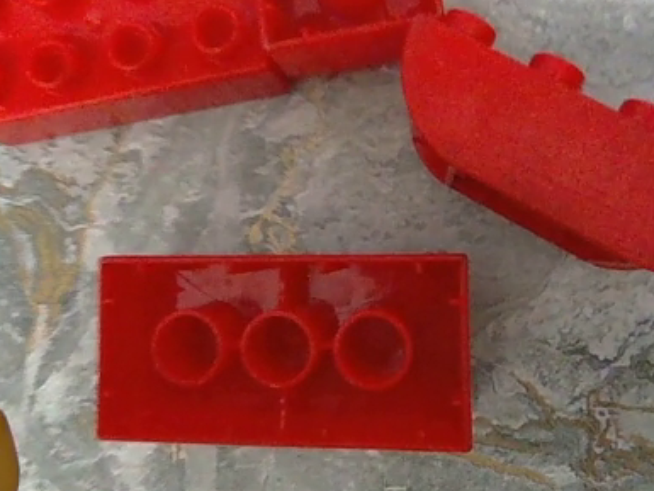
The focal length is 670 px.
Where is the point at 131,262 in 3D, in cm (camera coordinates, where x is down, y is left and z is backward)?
(0.3, 3.4, -11.7)

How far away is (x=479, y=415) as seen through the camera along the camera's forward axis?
13.0 cm

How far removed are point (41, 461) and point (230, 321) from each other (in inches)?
2.31

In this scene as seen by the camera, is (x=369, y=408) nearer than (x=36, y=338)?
Yes

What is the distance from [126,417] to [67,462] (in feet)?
0.115

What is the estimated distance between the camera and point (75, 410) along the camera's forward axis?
0.467ft

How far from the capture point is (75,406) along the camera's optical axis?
0.142m

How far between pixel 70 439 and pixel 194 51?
85 millimetres

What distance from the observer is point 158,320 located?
0.121m

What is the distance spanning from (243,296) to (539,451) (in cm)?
6.3

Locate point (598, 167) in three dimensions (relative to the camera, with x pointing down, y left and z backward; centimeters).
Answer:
(-1.2, -4.0, -9.7)

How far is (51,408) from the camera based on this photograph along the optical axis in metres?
0.143

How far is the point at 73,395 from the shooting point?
142mm

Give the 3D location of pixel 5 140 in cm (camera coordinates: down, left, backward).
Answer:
(-2.2, 6.8, -13.8)

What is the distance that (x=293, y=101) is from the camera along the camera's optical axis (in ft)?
0.446

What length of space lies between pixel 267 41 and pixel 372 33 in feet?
0.060

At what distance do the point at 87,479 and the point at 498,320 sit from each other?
0.297ft

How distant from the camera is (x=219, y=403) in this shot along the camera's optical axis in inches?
4.64

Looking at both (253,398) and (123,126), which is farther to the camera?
(123,126)

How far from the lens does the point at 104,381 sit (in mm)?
119
